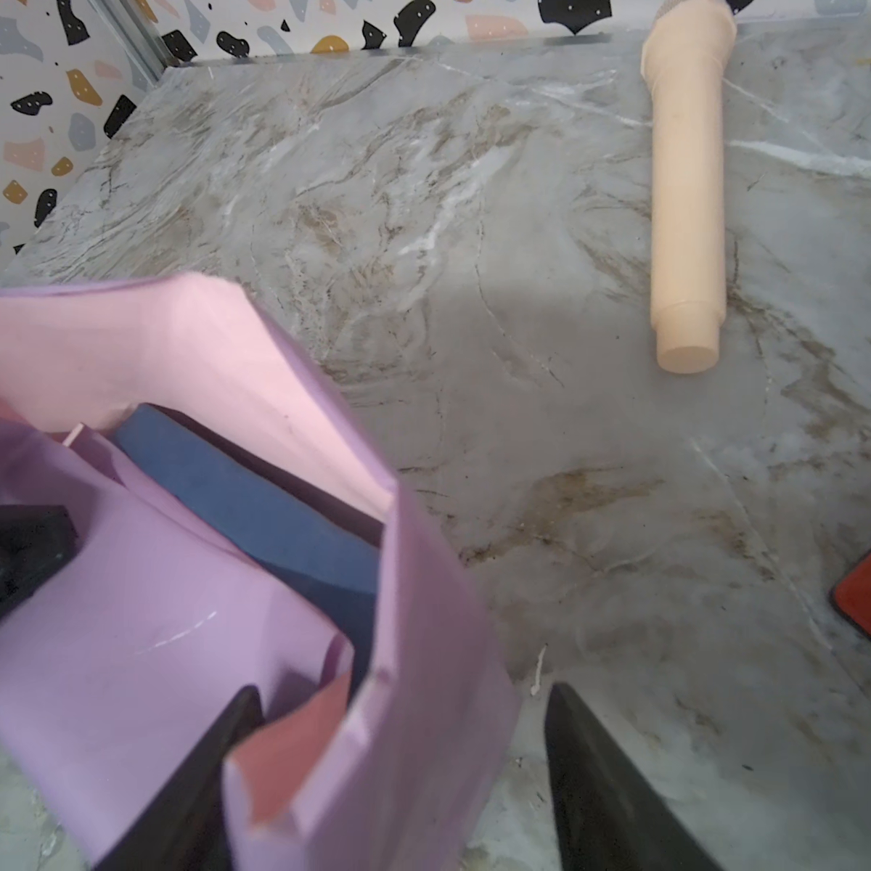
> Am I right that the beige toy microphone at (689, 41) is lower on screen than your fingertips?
No.
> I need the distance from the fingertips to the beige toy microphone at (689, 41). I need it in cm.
34.9 cm away.
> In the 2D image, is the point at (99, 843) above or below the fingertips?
The point at (99, 843) appears below the fingertips in the 2D image.
